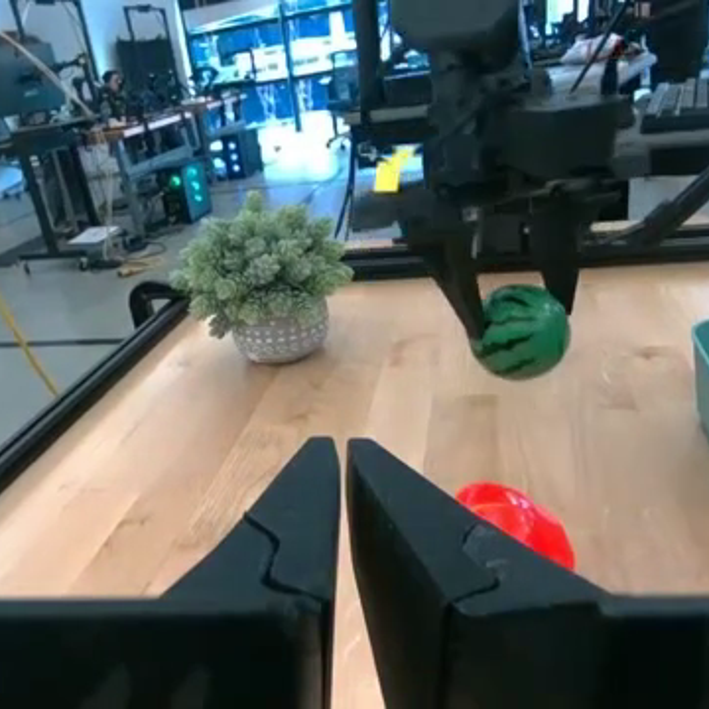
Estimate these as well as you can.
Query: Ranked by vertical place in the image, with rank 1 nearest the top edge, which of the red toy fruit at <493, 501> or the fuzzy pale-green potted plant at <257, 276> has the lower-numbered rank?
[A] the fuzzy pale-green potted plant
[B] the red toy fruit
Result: A
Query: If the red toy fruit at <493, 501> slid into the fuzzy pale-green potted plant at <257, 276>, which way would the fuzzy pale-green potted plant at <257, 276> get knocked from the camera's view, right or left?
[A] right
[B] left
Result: B
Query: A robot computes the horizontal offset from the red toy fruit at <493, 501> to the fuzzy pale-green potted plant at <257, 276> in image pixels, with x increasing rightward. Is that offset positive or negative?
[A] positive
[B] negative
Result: B
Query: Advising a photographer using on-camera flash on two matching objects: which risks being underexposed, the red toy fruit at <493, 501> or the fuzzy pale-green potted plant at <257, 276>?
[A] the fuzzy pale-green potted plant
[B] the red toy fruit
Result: A
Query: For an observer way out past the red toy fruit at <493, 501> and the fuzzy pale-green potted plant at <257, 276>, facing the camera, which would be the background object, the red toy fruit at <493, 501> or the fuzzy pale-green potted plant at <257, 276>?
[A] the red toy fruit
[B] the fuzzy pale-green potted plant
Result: A
